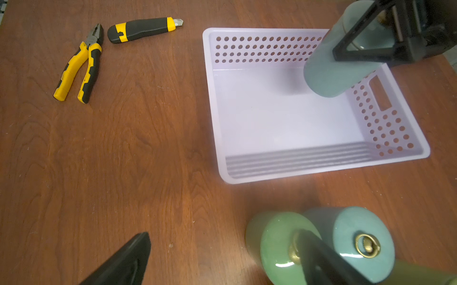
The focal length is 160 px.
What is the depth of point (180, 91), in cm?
32.9
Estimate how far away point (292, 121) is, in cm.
33.5
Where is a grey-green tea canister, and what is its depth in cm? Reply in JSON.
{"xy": [325, 74], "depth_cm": 23.0}
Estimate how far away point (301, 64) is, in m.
0.377
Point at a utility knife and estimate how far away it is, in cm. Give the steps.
Pixel: (143, 29)
Edge pixels: (107, 36), (178, 19)
Size in pixels = sqrt((178 - 107)^2 + (36 - 19)^2) = 73 px
True size: about 15.5 cm
Distance from the camera = focal length * true size / size in pixels = 160 * 15.5 / 73 = 34.0 cm
